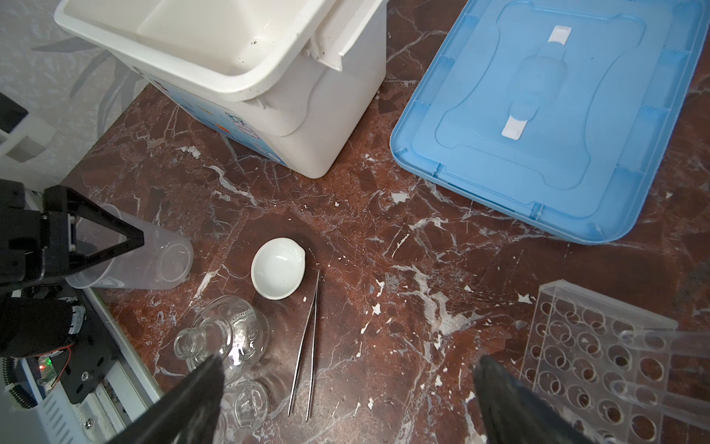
### If the right side of the image is trimmed away right up to the gripper, is the blue lid removed?
yes

### If the gripper's lateral error is its position minus the blue lid's, with leftward positive in the camera view, is that error negative or positive?
positive

